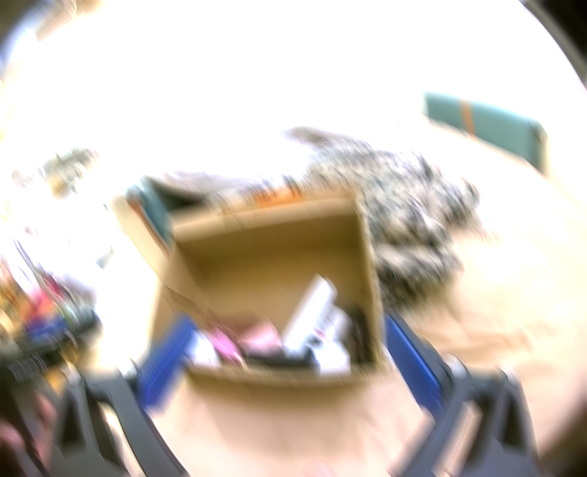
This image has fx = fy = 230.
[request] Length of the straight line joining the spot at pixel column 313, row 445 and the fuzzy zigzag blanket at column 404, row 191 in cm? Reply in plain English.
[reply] roughly 42.7 centimetres
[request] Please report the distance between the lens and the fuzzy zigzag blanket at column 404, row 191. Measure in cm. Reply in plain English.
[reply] Its depth is about 37.5 centimetres.
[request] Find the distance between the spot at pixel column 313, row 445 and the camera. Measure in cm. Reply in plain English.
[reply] It's 18.8 centimetres away.
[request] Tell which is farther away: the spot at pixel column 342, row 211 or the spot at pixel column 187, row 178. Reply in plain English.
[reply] The farther one is the spot at pixel column 187, row 178.
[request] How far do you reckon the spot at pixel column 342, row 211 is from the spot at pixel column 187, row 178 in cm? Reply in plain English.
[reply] They're about 49.8 centimetres apart.
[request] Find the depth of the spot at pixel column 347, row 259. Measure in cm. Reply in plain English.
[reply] Somewhere near 33.9 centimetres.
